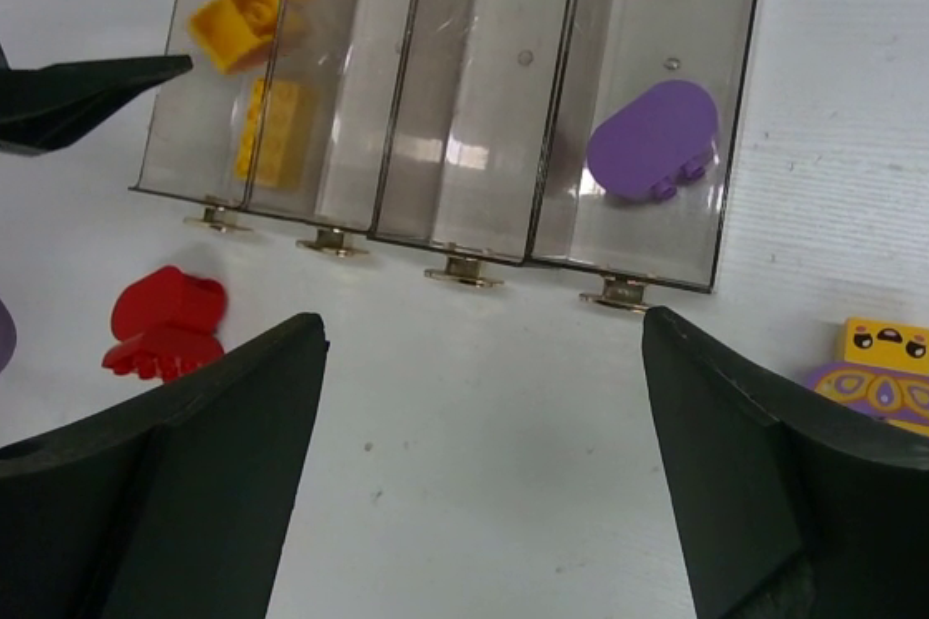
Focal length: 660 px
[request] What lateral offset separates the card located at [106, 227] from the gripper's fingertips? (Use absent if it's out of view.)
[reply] absent
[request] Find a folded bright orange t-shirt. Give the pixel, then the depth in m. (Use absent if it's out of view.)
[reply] absent
